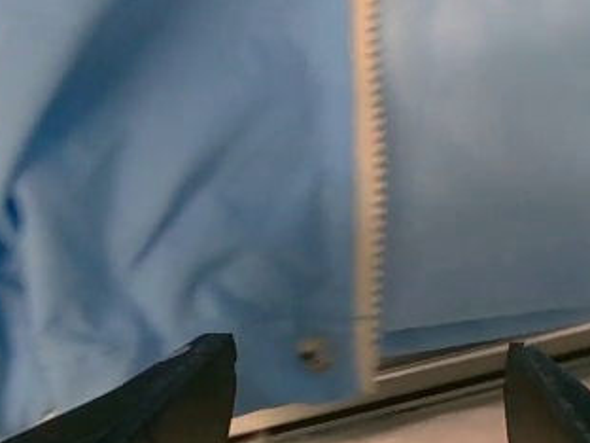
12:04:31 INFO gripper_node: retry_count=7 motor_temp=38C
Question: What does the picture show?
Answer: A close-up of a blue fabric item, perhaps a jacket, with a tan zipper edge and a small round snap, seen between two dark gripper fingers.

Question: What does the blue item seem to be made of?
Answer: Fabric

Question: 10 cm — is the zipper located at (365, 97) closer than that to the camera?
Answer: No.

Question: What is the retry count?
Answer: 7

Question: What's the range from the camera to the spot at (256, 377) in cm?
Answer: Roughly 20.2 cm.

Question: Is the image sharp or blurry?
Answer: Somewhat blurry

